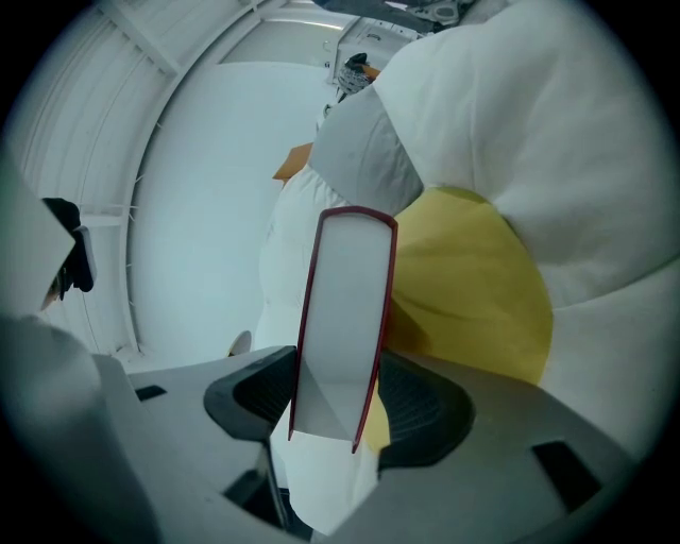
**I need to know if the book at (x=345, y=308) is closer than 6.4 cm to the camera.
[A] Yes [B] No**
B

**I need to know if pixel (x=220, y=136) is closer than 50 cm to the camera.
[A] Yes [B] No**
B

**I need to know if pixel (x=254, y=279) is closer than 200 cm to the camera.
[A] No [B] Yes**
B

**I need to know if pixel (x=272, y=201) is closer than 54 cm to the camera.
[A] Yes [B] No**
B

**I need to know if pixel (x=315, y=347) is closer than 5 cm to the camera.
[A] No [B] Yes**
A

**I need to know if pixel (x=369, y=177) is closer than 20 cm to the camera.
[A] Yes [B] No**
B

